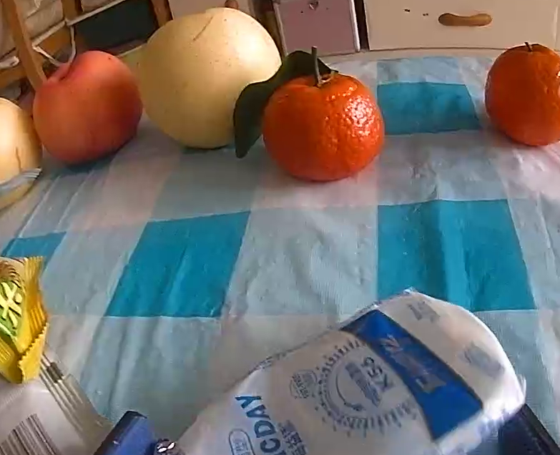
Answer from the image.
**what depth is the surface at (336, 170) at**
Its depth is about 0.192 metres.

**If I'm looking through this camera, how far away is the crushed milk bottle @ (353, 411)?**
Looks like 0.093 metres.

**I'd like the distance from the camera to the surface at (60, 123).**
Roughly 0.251 metres from the viewpoint.

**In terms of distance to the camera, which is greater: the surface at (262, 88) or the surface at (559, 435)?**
The surface at (262, 88) is further away.

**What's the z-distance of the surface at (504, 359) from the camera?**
Its depth is about 0.095 metres.

